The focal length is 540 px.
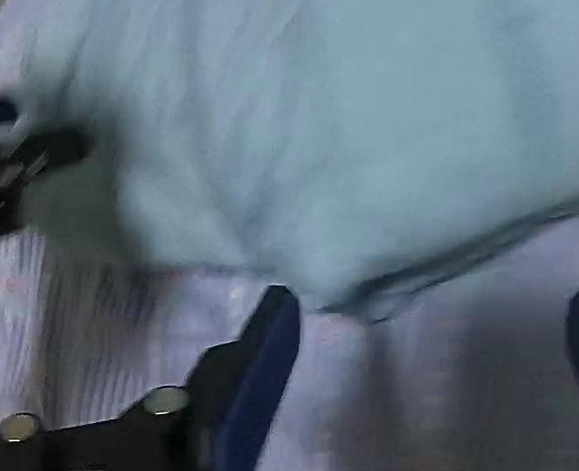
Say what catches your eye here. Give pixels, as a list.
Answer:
- pants (495, 38)

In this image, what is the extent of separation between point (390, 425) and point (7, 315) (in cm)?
27.2

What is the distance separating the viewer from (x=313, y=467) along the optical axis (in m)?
0.209

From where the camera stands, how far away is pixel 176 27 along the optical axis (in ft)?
0.794

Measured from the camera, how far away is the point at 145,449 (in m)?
0.075

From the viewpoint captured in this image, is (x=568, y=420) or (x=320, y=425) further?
(x=320, y=425)

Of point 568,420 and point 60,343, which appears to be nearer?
point 568,420

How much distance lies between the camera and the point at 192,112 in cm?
23.0

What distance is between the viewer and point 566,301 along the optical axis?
0.554ft

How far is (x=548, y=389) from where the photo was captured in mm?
168

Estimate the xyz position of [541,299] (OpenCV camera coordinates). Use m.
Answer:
(0.086, 0.024, 0.173)

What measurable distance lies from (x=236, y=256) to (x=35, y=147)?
0.309 feet

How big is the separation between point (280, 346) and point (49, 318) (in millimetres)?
251

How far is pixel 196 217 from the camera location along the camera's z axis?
234 mm

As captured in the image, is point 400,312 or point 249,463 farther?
point 400,312

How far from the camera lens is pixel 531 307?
0.573 feet

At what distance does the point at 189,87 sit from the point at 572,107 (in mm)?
160

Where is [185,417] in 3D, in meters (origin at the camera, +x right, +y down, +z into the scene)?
(-0.018, 0.029, 0.082)
